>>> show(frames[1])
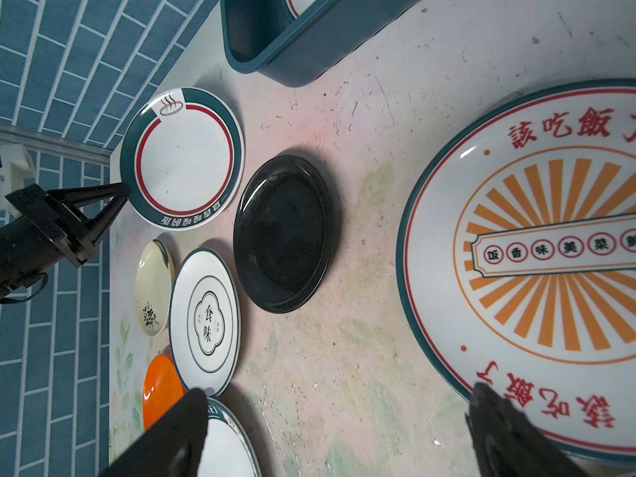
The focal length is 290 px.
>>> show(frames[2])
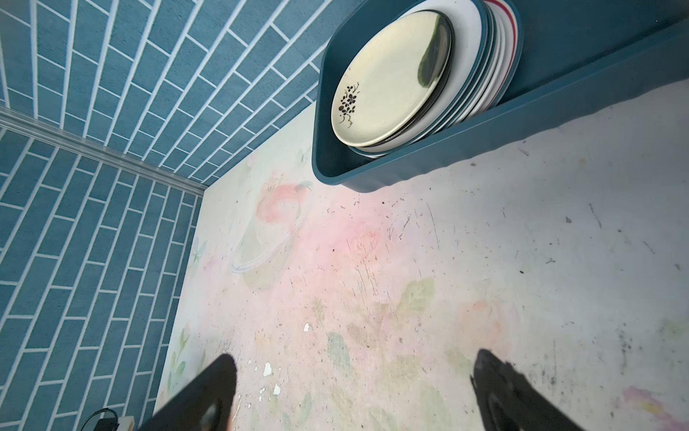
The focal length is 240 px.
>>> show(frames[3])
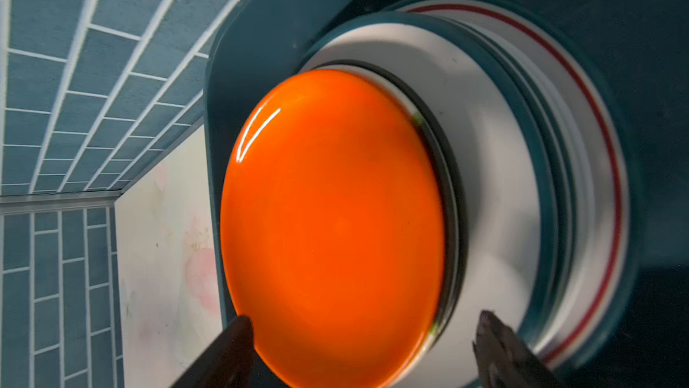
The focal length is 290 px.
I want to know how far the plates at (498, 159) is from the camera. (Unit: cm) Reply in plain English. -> Depth: 10.9 centimeters.
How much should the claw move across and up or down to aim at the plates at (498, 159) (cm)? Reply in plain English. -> Jog 5.4 centimeters to the right and 3.9 centimeters up.
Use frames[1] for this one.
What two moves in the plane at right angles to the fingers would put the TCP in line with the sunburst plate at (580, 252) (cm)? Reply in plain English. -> 14.1 centimeters to the right and 0.8 centimeters up, then it's aligned.
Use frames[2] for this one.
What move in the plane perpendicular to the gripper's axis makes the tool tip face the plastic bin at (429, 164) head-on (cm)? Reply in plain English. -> Approximately 8.3 centimeters to the right and 2.8 centimeters up.
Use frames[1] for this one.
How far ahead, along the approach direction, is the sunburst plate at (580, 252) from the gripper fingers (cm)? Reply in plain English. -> About 7.7 centimeters along the axis.
